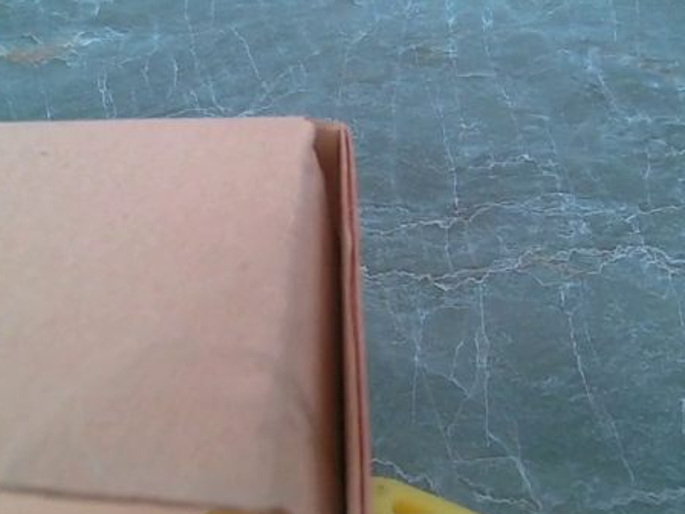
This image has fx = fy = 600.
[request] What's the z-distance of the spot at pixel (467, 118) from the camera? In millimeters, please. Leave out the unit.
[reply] 188
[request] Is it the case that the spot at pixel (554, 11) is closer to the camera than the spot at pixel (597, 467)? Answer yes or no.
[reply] no
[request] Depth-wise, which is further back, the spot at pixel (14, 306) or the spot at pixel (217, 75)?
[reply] spot at pixel (217, 75)
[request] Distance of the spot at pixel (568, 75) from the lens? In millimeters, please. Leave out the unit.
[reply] 194
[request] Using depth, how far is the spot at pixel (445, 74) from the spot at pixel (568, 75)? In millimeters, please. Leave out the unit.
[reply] 39
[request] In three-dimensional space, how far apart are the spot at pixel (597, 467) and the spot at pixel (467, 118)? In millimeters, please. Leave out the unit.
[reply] 108
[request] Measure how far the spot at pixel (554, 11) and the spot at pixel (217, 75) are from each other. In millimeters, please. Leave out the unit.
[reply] 118
